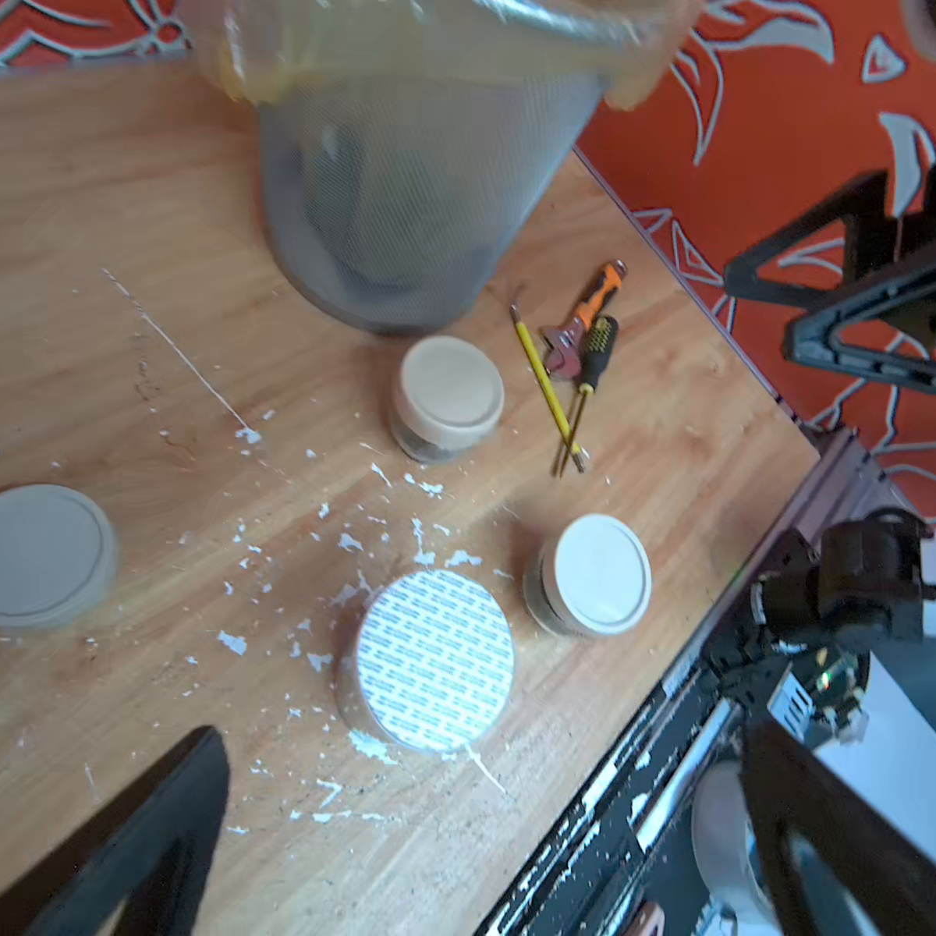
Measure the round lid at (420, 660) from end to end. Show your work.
True size ≈ 8.1 cm
Endpoints: (357, 660), (513, 660)
Apparent size = 513 - 357 = 156 px
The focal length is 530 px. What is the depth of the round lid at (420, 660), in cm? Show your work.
Distance = focal length · true size / apparent size = 530 · 8.1 / 156 = 27.5 cm
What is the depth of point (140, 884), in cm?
7.7
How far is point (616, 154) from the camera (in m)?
0.765
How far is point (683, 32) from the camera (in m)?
0.288
